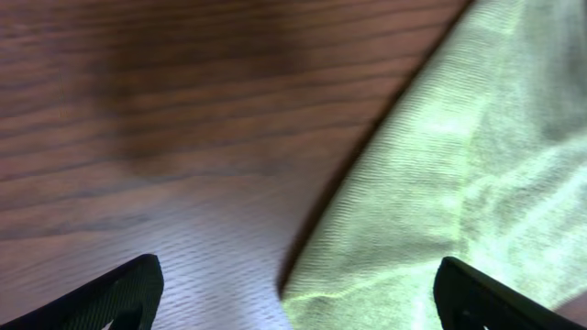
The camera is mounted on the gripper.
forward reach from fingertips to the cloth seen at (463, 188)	5 in
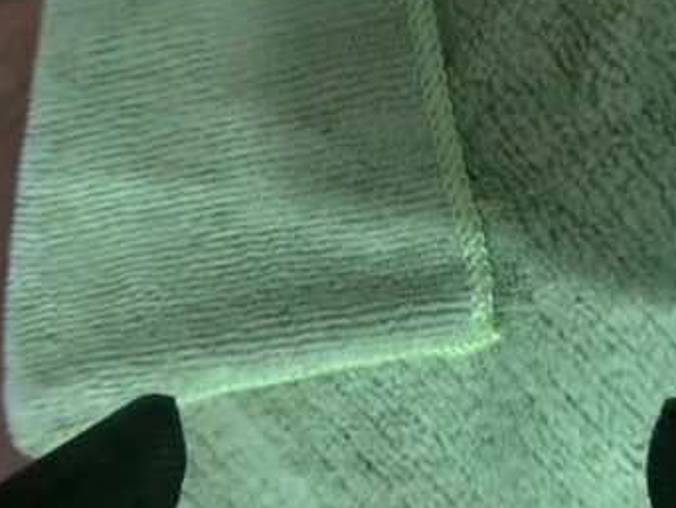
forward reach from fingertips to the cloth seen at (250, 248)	2 in
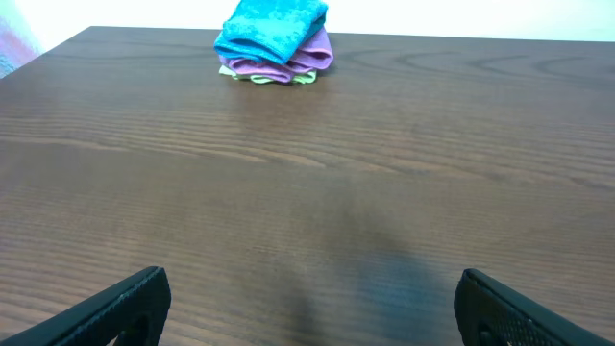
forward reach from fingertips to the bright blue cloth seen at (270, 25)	14 in
